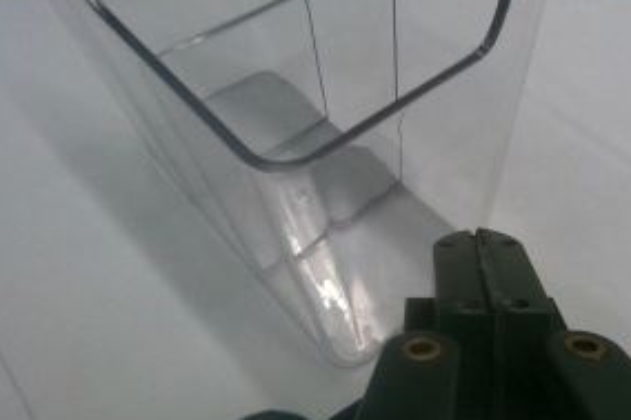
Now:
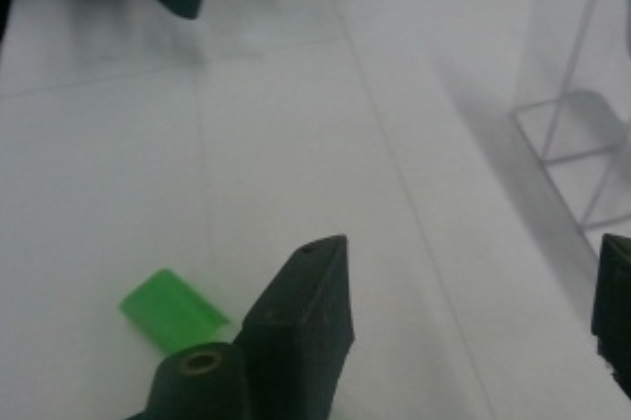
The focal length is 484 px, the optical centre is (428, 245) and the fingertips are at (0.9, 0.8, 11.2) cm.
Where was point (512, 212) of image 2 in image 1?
[158, 287]
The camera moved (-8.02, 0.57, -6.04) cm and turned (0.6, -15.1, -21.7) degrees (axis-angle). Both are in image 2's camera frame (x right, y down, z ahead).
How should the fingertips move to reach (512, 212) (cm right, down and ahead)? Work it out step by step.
Match in image 1: (158, 287)
Lens distortion: small
Corrected for the turn = (158, 287) rotated by (-0.6, 15.1, 21.7) degrees = (307, 217)
Shift in x = 307 - 512 = -205 px
Pixels from centre = 307 - 428 = -121 px
Depth = (focal length × move right - pixels from centre × move ahead) / shift = (484 × (-8.02) - (-121) × (-6.04)) / (-205) = (-3881.68 - 730.84) / (-205) = -4612.52 / (-205) = 22.5 cm
Right of the camera = (x - centre x) × depth / focal length = (512 - 428) × 22.5 / 484 = 3.9 cm
Down from the camera = (y - centre y) × depth / focal length = (212 - 245) × 22.5 / 484 = -1.5 cm
Offset = (right, down, depth) - fingertips = (3.9, -1.5, 22.5) - (0.9, 0.8, 11.2) = (3.0, -2.3, 11.3) cm
Is that point where the fingertips would close? no
